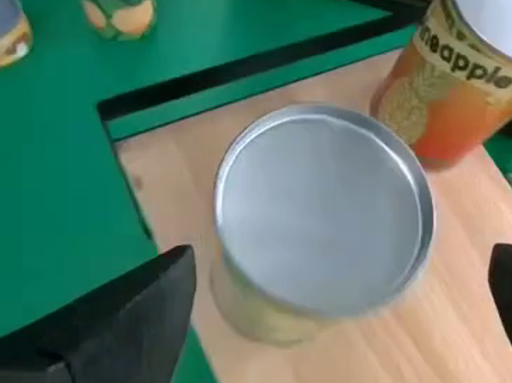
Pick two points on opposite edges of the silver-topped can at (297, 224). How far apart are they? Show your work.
Actual size ≈ 7.1 cm
Opposite edges: (214, 221), (432, 229)
Size in the image = √((432 - 214)² + (229 - 221)²) = 218 px
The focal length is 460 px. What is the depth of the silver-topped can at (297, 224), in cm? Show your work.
Depth = focal length × actual size / size in the image = 460 × 7.1 / 218 = 15.0 cm
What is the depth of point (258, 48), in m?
0.46
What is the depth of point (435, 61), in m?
0.21
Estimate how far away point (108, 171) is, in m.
0.38
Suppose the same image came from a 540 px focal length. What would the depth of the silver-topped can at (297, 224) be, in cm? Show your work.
Depth = focal length × actual size / size in the image = 540 × 7.1 / 218 = 17.6 cm
